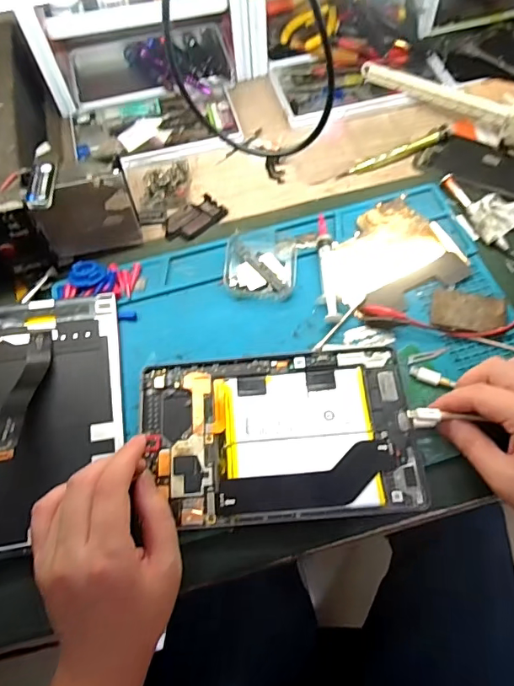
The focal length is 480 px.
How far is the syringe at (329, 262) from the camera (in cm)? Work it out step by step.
Edges: (321, 214), (333, 323)
Actual size across the line of sight ≈ 9.8 cm
Apparent size = √((333 - 321)² + (323 - 214)²) = 110 px
Distance from the camera = focal length × actual size / apparent size = 480 × 9.8 / 110 = 42.8 cm
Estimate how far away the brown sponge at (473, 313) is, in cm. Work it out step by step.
Edges: (430, 306), (507, 320)
Actual size across the line of sight ≈ 6.6 cm
Apparent size = √((507 - 430)² + (320 - 306)²) = 78 px
Distance from the camera = focal length × actual size / apparent size = 480 × 6.6 / 78 = 40.6 cm
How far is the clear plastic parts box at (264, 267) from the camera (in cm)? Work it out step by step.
Edges: (223, 269), (296, 269)
Actual size across the line of sight ≈ 6.6 cm
Apparent size = 296 - 223 = 73 px
Distance from the camera = focal length × actual size / apparent size = 480 × 6.6 / 73 = 43.4 cm
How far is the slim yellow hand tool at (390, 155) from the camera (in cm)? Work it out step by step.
Edges: (338, 178), (449, 129)
Actual size across the line of sight ≈ 12.4 cm
Apparent size = √((449 - 338)² + (178 - 129)²) = 121 px
Distance from the camera = focal length × actual size / apparent size = 480 × 12.4 / 121 = 49.2 cm
